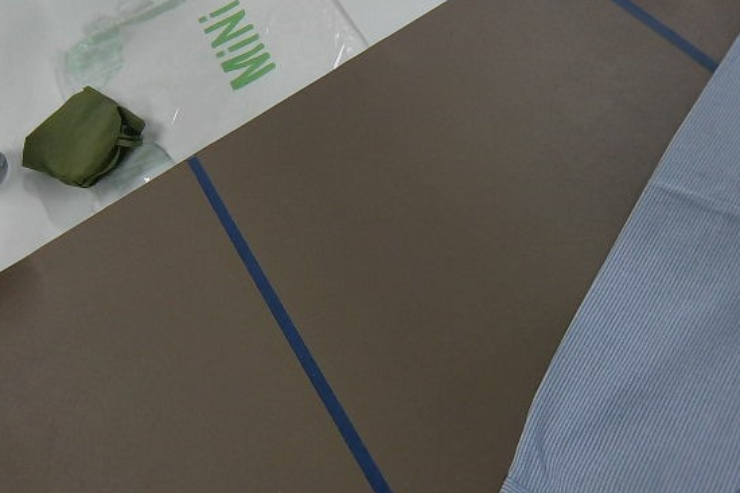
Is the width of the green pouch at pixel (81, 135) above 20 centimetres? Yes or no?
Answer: no
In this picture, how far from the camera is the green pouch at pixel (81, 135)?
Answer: 71.5 centimetres
